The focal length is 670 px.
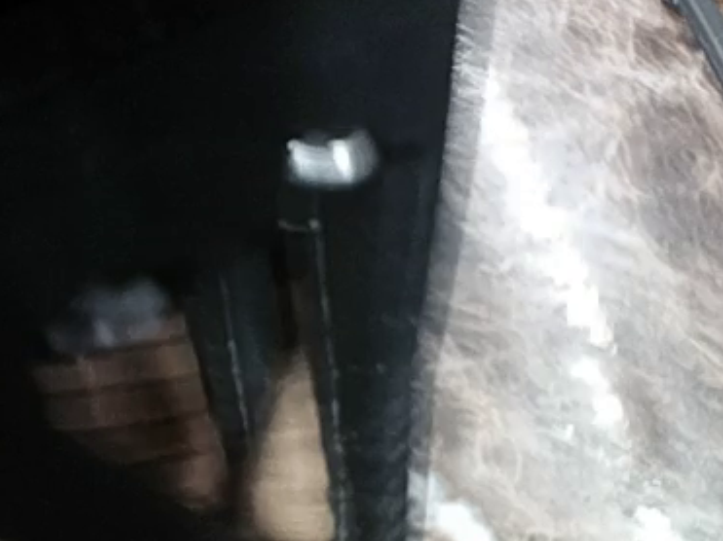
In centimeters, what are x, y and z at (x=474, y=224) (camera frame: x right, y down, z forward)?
(1.8, -0.7, 10.5)

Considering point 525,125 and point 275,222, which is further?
point 525,125

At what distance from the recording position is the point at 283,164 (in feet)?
0.16

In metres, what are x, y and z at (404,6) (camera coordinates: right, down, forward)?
(0.004, -0.022, 0.054)

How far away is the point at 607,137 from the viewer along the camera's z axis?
0.348 ft

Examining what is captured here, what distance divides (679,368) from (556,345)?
0.072 ft

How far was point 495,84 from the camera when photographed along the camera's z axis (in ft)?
0.35

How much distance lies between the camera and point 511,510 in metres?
0.10

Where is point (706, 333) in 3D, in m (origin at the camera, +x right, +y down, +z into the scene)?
(0.058, 0.010, 0.102)

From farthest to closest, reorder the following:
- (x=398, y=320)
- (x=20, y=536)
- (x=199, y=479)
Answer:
(x=199, y=479) > (x=398, y=320) > (x=20, y=536)

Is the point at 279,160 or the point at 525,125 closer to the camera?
the point at 279,160

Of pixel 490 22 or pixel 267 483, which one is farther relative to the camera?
pixel 490 22

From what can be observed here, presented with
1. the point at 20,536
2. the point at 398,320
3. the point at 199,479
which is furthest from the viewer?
the point at 199,479

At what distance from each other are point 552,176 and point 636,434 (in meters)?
0.04

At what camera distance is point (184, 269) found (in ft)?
0.14

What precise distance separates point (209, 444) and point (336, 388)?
40mm

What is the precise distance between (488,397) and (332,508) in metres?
0.04

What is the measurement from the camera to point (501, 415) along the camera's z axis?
0.10m

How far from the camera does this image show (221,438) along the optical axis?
9.5cm

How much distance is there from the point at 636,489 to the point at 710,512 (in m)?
0.01

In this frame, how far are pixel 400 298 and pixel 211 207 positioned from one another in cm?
2.7

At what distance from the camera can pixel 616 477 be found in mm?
99

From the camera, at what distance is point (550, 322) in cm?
10.2
